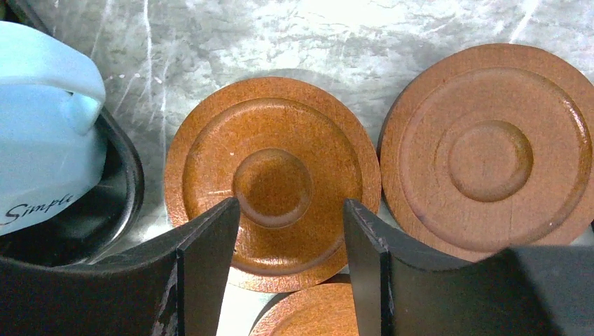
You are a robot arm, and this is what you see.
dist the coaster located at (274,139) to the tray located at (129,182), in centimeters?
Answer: 7.2 centimetres.
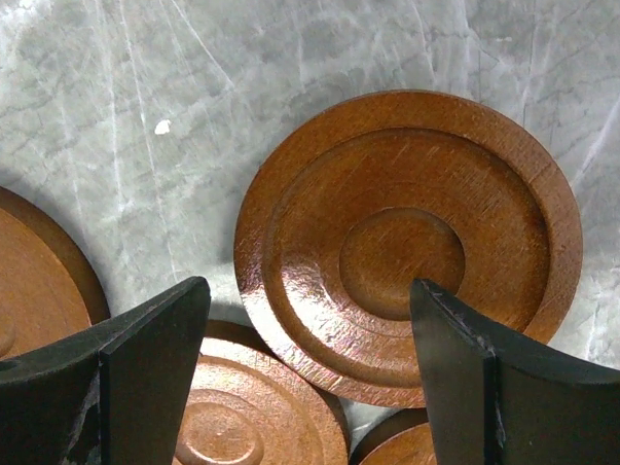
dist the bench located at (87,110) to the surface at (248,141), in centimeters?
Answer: 5.5 centimetres.
